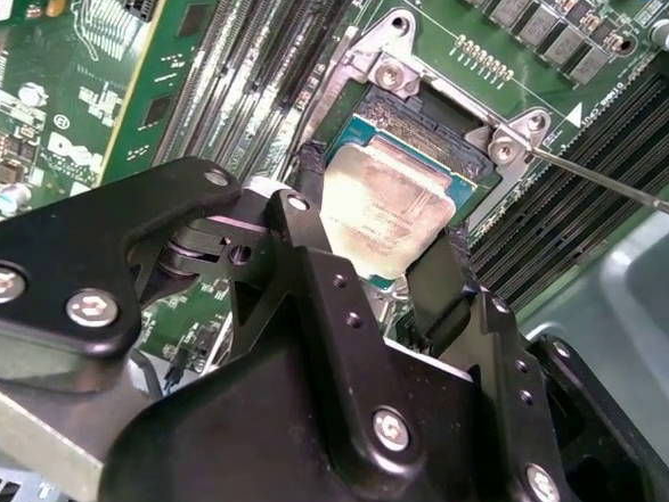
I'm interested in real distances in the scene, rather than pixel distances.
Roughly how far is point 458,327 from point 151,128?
10.9 cm

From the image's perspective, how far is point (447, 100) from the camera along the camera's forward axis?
144mm

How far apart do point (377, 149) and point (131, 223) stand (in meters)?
0.082

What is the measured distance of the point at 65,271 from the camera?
2.53 inches

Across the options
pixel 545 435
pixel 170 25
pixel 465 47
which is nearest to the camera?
pixel 545 435

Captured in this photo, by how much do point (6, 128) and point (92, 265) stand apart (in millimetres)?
132

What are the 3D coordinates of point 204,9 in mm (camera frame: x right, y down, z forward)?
(-36, -67, 124)

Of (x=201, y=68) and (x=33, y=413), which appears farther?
(x=201, y=68)

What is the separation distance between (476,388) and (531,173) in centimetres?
9.8

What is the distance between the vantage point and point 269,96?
0.147 m

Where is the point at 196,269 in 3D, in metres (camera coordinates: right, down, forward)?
(-0.031, 0.004, 0.102)

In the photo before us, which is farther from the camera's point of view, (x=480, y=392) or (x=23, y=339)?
(x=480, y=392)

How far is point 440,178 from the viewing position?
144mm

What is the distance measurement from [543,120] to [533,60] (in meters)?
0.020

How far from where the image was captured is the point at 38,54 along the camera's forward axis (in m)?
0.144

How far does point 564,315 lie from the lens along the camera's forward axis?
0.186 metres

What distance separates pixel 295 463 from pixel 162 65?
110 millimetres

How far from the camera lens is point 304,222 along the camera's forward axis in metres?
0.104

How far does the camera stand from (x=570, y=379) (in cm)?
10.5

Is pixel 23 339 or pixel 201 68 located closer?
pixel 23 339

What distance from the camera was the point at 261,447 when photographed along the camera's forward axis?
0.192ft

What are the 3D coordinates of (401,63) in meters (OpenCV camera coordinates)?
(0.020, -0.057, 0.135)

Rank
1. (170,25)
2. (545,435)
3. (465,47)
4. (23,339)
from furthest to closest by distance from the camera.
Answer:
(465,47) > (170,25) > (545,435) > (23,339)
